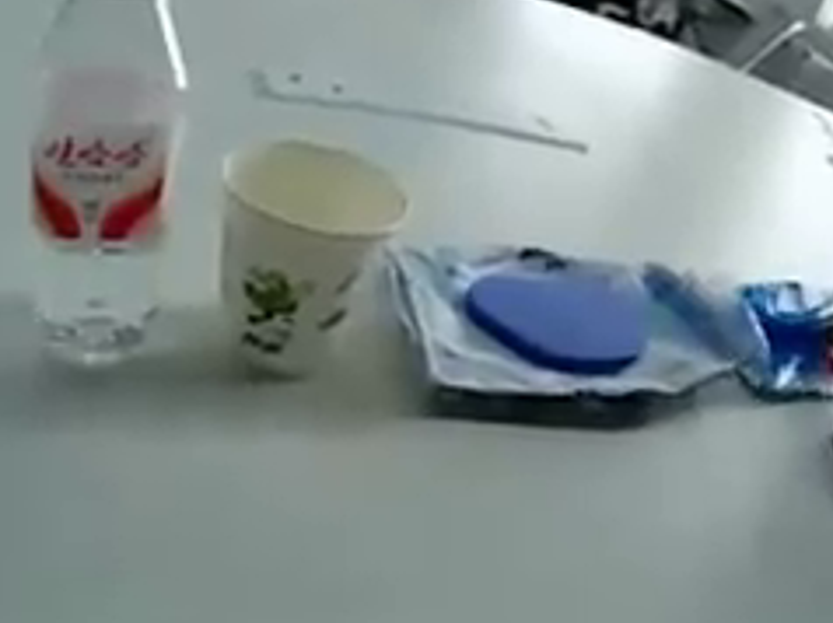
If sunlight bounced off a mirror at the blue disc and landed on the paper cup, which way in the frame would the reflected light travel, right or left?
=> Left.
Would turning the camera to the left make the blue disc drift toward the edge of the frame?
=> Yes.
